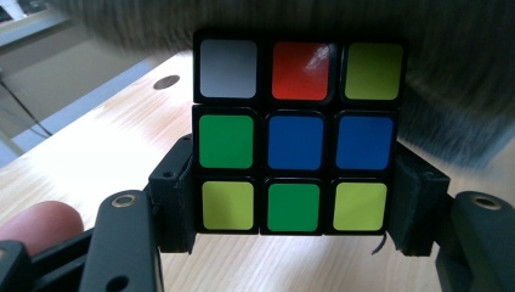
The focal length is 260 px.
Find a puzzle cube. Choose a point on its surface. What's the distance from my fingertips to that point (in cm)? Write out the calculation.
Where the fingertips would meet: pixel (281, 160), depth: about 11.2 cm
Puzzle cube: pixel (295, 138), depth: about 8.2 cm
Ahead = object depth - fingertip depth = 8.2 - 11.2 = -3.0 cm
Right of the fingertips: about 0.2 cm
Down from the fingertips: about -0.9 cm
Straight-line distance = sqrt(ahead^2 + right^2 + down^2) = sqrt((-3.0)^2 + 0.2^2 + (-0.9)^2) = 3.1 cm
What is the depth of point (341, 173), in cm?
8.4
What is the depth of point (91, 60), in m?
1.428
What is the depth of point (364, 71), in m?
0.077
